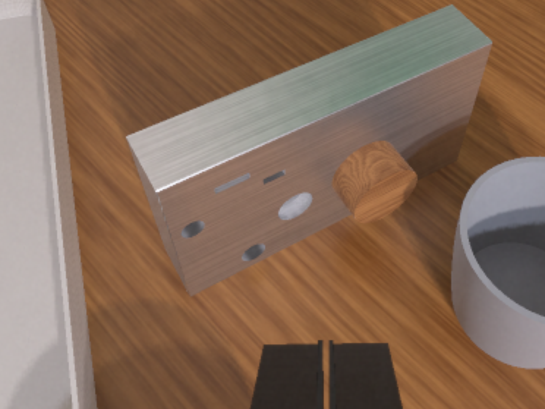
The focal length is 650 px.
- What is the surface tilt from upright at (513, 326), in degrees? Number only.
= 4
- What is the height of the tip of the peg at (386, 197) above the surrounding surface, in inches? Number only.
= 0.9
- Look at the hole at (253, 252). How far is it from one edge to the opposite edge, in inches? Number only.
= 0.6
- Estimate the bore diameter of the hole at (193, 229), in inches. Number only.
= 0.5
